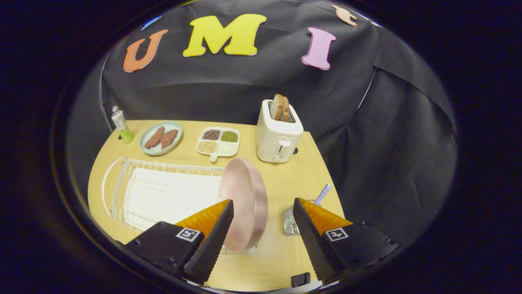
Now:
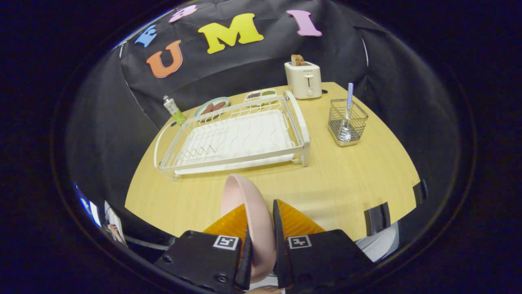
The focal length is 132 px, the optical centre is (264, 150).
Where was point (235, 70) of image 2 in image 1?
[202, 88]
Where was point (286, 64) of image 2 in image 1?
[264, 106]
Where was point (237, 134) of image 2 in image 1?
[181, 200]
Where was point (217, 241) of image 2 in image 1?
on the gripper
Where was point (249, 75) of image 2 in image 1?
[216, 99]
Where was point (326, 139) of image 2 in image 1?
[274, 226]
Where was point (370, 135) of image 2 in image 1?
hidden
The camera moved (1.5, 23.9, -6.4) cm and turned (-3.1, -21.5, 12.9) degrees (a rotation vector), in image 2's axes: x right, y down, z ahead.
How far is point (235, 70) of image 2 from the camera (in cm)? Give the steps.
Match in image 1: (202, 88)
Lens distortion: too large to triangulate
Depth: about 63.9 cm
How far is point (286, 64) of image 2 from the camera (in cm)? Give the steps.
Match in image 1: (264, 106)
Lens distortion: too large to triangulate
Depth: about 46.5 cm
